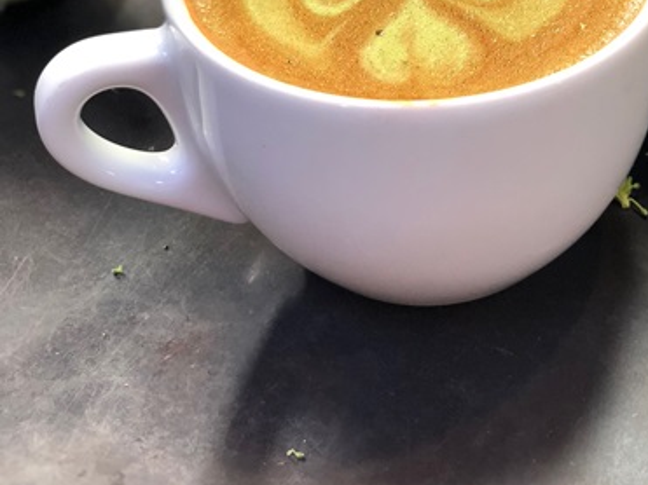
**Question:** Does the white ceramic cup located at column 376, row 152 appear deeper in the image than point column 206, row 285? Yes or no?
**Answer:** No

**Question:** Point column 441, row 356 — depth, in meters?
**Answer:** Its depth is about 0.372 meters.

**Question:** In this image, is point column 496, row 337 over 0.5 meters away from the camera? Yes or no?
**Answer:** No

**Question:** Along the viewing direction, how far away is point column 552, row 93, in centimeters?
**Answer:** Around 33.9 centimeters.

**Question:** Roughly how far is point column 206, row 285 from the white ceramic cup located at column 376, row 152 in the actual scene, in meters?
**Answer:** Close to 0.071 meters.

